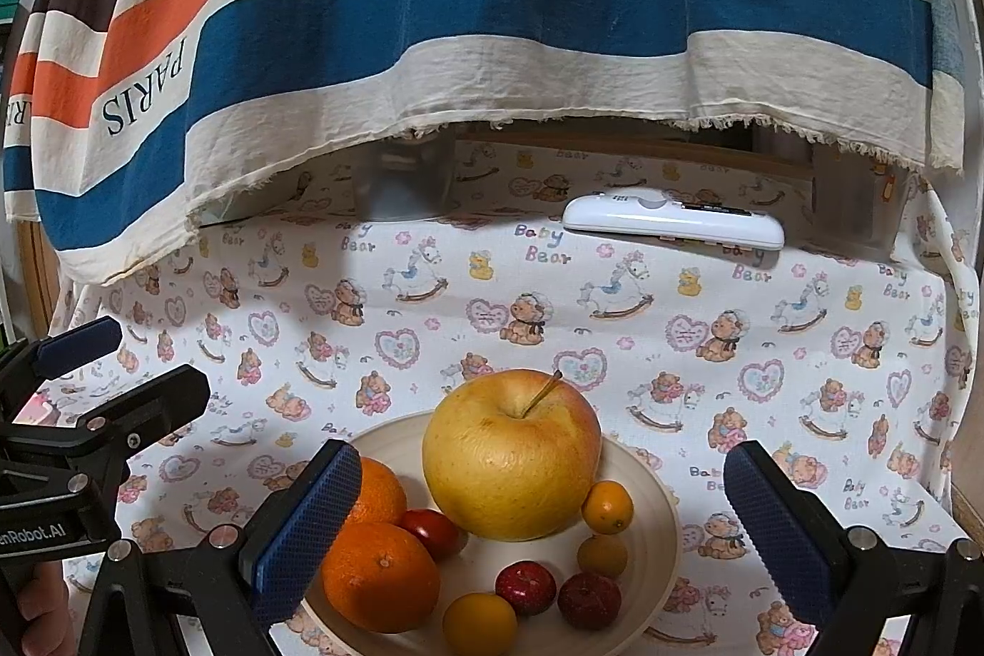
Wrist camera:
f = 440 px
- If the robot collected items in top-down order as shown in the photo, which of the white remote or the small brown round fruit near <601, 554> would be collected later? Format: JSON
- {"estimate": "the small brown round fruit"}
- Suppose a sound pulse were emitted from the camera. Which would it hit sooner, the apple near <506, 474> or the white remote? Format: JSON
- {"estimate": "the apple"}
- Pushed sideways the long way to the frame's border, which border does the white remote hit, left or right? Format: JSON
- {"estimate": "left"}
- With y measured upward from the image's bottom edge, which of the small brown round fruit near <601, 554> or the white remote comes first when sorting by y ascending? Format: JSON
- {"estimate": "the small brown round fruit"}
